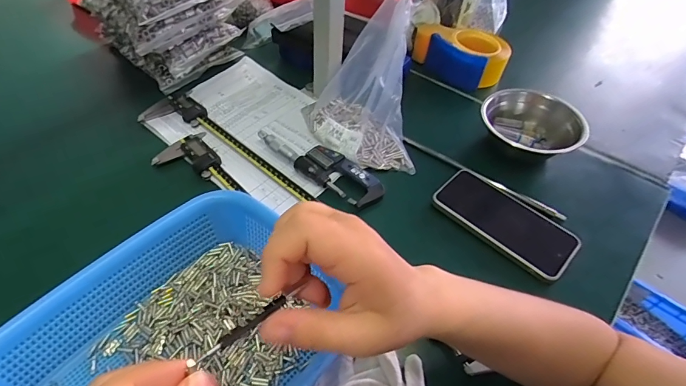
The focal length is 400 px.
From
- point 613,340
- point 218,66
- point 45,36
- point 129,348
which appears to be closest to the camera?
point 613,340

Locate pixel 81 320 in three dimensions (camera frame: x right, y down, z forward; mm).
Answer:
(-241, 117, 351)

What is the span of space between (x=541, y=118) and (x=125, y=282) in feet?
1.836

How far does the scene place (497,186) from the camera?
1.642 feet

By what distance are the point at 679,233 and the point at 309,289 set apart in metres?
1.554

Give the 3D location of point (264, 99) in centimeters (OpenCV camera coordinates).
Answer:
(-12.3, -14.5, 60.3)

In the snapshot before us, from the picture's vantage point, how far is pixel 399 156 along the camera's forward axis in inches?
20.91

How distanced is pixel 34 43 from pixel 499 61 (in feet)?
2.898

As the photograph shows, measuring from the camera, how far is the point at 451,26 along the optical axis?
2.250 ft

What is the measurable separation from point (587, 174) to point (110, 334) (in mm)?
592

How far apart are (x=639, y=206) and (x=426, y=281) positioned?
39.1 centimetres

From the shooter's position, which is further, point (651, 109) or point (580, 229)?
point (651, 109)

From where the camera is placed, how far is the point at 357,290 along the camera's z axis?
203 mm

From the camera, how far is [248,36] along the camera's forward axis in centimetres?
67.6

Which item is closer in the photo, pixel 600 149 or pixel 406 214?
pixel 406 214

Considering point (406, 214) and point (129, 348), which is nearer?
point (129, 348)

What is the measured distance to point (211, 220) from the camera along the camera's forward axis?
0.406 m

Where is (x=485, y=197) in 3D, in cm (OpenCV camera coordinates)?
(16.8, 0.5, 48.3)

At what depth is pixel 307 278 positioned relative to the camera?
217 millimetres

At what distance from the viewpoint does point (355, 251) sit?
0.629ft

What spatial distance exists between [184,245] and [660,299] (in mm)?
1091

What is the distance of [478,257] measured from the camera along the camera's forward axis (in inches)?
18.08

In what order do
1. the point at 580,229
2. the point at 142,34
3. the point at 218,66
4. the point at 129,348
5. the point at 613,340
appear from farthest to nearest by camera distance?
the point at 218,66 → the point at 142,34 → the point at 580,229 → the point at 129,348 → the point at 613,340
